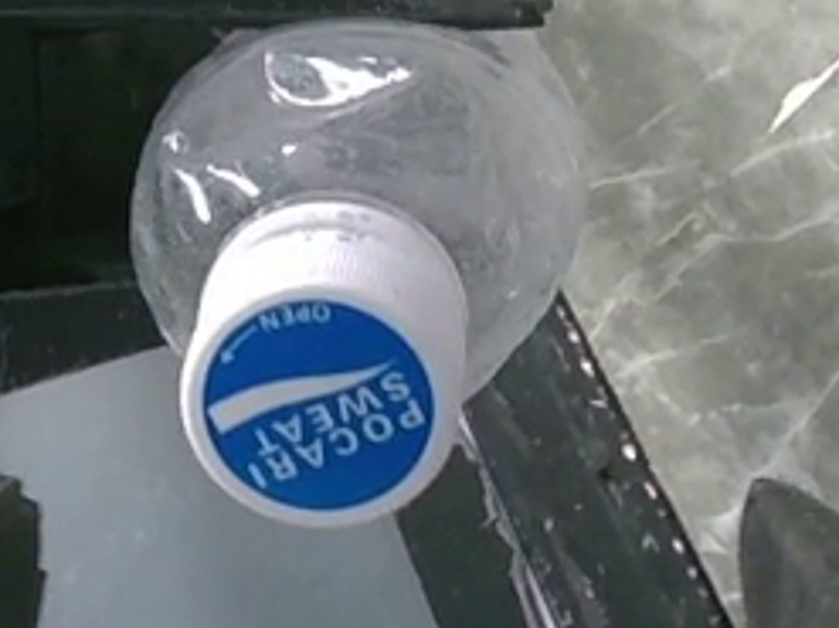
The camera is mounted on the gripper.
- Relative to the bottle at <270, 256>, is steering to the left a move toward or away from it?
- toward
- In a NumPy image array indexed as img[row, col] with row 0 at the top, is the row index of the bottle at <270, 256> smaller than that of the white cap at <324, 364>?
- yes
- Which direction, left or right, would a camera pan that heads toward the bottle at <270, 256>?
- left
